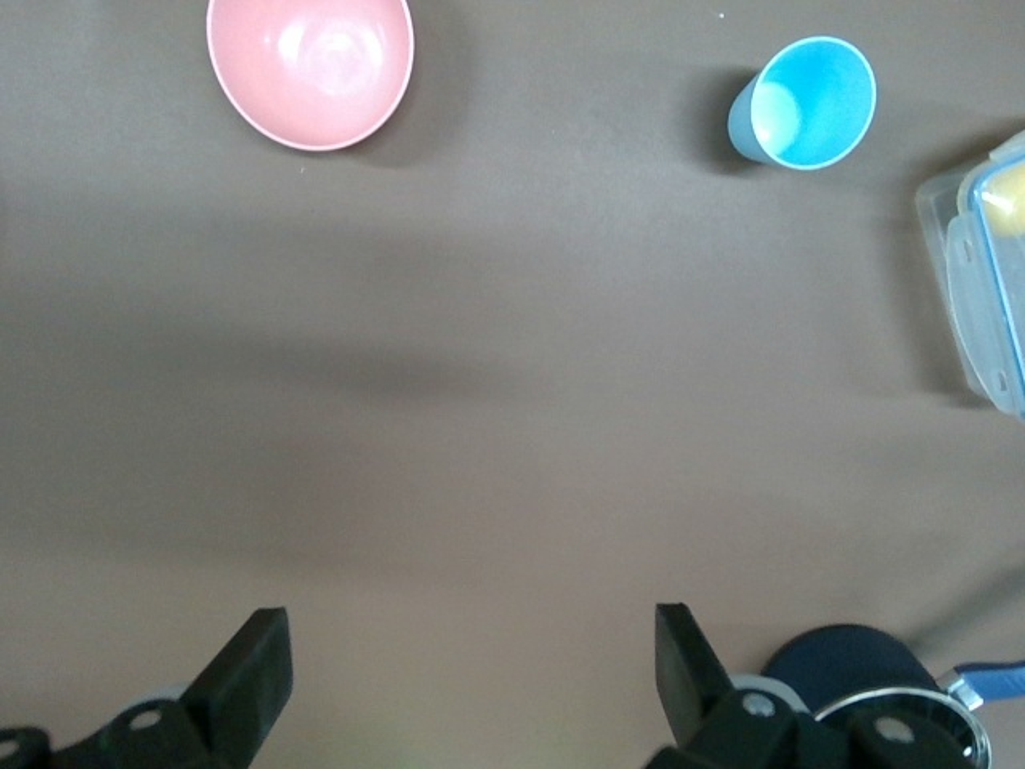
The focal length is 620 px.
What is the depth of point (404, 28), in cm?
40.8
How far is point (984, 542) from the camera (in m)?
0.554
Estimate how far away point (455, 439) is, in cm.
53.3
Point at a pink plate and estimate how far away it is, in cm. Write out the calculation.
Pixel: (314, 71)
Edges: (217, 75), (409, 75)
Apparent size = 409 - 217 = 192 px
Physical size ≈ 12.8 cm
Distance from the camera = focal length * physical size / apparent size = 620 * 12.8 / 192 = 41.3 cm
